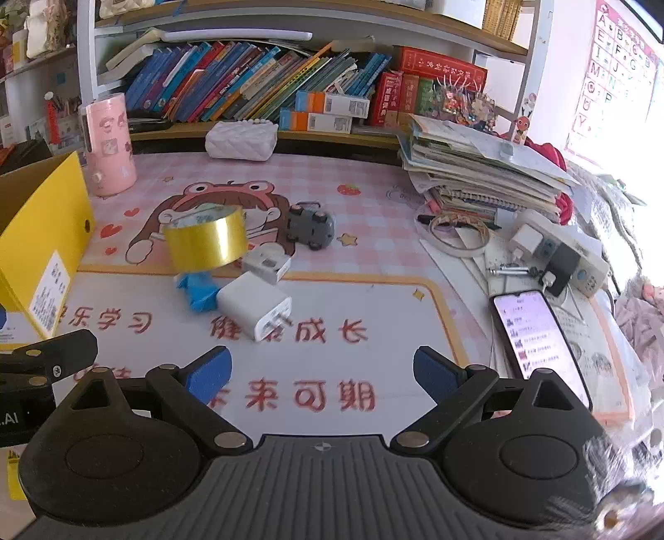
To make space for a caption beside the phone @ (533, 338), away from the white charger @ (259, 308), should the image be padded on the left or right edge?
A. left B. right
B.
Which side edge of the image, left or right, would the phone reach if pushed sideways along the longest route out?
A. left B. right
A.
